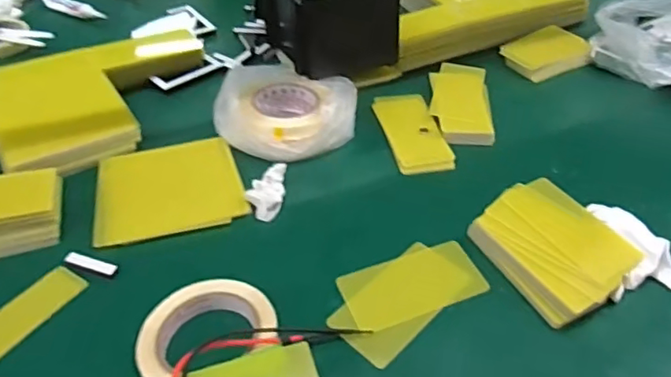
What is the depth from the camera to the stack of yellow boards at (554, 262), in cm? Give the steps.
Opposite edges: (499, 195), (606, 301)
Physical span across the view: about 15.9 cm
Apparent span = sqrt((606 - 499)^2 + (301 - 195)^2) = 151 px
Focal length: about 570 px
Distance from the camera = focal length * physical span / apparent span = 570 * 15.9 / 151 = 60.0 cm
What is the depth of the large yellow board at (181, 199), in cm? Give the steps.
Opposite edges: (94, 212), (242, 182)
Physical span across the view: about 17.2 cm
Apparent span = sqrt((242 - 94)^2 + (212 - 182)^2) = 151 px
Distance from the camera = focal length * physical span / apparent span = 570 * 17.2 / 151 = 64.9 cm
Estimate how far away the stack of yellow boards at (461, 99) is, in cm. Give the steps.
Opposite edges: (460, 64), (460, 145)
Physical span across the view: about 11.4 cm
Apparent span = 145 - 64 = 81 px
Distance from the camera = focal length * physical span / apparent span = 570 * 11.4 / 81 = 80.2 cm
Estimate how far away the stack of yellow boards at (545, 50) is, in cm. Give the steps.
Opposite edges: (510, 68), (585, 39)
Physical span across the view: about 13.2 cm
Apparent span = sqrt((585 - 510)^2 + (68 - 39)^2) = 80 px
Distance from the camera = focal length * physical span / apparent span = 570 * 13.2 / 80 = 94.0 cm
